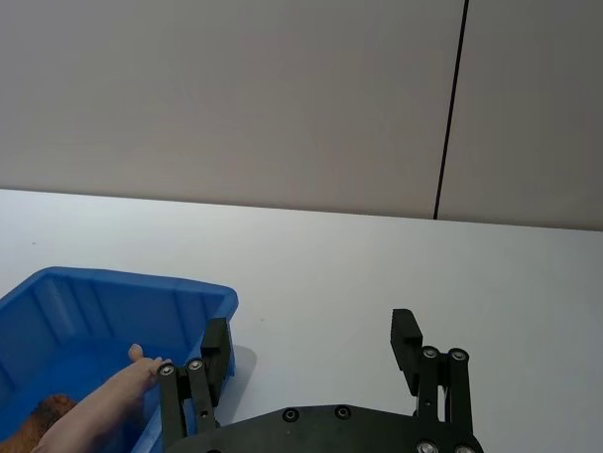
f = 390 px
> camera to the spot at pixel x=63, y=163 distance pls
It's roughly 61.3 centimeters from the lens.
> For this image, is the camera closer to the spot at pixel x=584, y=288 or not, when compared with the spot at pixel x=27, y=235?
Yes.
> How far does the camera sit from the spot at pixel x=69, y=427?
Somewhere near 21.0 centimeters.
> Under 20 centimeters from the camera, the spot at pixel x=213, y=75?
No.
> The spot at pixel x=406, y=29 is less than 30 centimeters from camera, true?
No.
